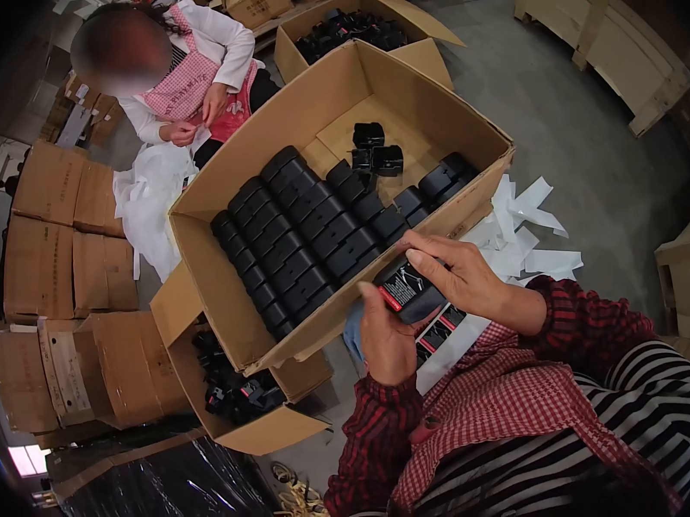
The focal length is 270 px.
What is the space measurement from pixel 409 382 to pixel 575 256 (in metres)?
0.819

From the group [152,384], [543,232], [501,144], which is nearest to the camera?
[501,144]

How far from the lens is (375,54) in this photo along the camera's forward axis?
49.1cm

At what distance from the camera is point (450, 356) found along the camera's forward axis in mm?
411

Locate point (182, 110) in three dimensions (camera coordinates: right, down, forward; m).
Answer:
(-0.508, -0.458, 0.610)

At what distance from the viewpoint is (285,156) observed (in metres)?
0.715

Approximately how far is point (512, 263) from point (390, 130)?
57.2 centimetres

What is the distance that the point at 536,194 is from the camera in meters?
0.725

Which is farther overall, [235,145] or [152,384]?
[152,384]

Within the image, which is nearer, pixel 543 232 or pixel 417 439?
pixel 417 439

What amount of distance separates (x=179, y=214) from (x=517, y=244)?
1049mm

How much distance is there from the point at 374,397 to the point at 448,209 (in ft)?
1.028

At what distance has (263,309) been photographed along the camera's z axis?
65.7 cm

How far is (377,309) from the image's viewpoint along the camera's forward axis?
27.2 centimetres

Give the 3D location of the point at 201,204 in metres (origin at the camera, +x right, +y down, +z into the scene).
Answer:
(-0.412, -0.155, 0.671)

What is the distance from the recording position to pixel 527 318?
0.234 m

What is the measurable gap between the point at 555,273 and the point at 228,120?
1.184 m

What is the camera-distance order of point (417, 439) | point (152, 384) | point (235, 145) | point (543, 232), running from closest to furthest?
point (417, 439) < point (235, 145) < point (543, 232) < point (152, 384)

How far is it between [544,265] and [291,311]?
0.803 m

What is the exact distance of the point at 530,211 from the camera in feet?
2.396

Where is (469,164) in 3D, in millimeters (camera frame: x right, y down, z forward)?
(292, -226, 552)

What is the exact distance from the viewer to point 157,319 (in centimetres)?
91.2
